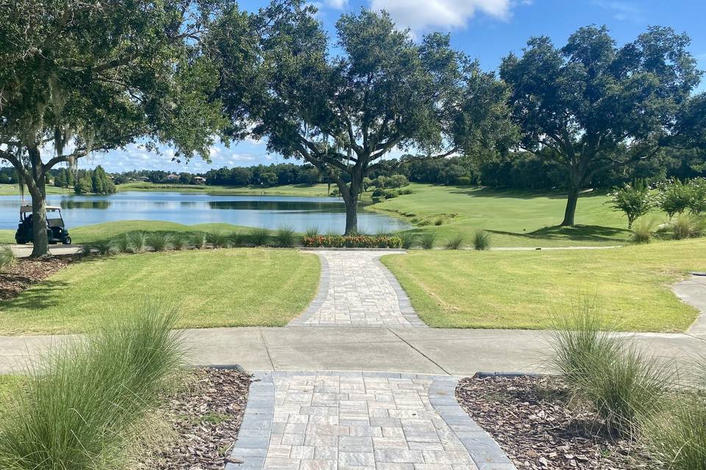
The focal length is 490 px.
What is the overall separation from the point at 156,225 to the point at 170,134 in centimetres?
1535

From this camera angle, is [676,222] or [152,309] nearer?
[152,309]

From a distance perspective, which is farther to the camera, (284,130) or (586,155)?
(586,155)

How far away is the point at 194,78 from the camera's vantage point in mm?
9633

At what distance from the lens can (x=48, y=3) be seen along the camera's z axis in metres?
6.53

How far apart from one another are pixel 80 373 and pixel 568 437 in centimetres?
331

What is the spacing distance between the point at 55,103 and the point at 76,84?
43cm

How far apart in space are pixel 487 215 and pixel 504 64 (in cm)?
1523

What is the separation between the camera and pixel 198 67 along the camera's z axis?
31.7ft

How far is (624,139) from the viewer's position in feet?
83.7

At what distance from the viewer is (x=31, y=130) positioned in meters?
8.59

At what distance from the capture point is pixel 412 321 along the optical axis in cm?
730

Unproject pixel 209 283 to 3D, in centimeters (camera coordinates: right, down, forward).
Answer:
(-291, 97, 988)

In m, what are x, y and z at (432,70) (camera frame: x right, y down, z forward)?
(3.19, -6.59, 19.53)

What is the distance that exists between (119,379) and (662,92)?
2965 cm

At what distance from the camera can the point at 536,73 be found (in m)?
25.5

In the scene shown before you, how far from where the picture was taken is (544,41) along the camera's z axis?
25875 mm

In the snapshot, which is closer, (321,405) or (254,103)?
(321,405)

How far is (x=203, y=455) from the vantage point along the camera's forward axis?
3.18 meters

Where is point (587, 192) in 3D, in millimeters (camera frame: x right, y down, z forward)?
(27526, -4969, 57469)

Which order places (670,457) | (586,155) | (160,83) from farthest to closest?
1. (586,155)
2. (160,83)
3. (670,457)

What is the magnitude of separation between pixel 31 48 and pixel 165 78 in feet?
7.60

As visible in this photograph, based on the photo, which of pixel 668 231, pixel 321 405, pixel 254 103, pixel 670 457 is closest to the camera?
pixel 670 457
